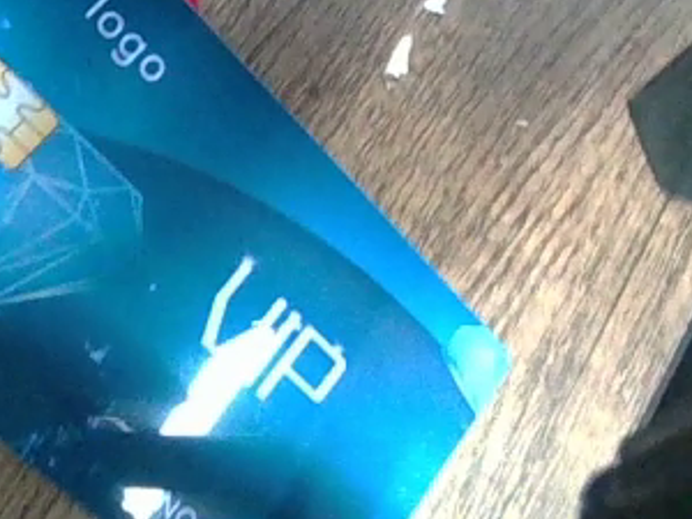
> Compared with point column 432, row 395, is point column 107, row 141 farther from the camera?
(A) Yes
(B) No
(B) No
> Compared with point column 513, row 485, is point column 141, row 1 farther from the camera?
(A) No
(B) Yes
(A) No
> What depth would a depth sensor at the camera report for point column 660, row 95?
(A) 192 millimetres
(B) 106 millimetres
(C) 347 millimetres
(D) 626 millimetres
(B) 106 millimetres
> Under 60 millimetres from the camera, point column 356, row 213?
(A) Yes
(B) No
(B) No
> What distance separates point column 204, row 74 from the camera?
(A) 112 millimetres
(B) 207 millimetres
(A) 112 millimetres
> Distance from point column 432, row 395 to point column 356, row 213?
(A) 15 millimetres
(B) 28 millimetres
(B) 28 millimetres
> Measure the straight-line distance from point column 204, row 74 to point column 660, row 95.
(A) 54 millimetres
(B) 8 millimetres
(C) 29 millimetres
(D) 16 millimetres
(A) 54 millimetres
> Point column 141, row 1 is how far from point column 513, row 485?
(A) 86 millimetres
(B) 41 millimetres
(A) 86 millimetres
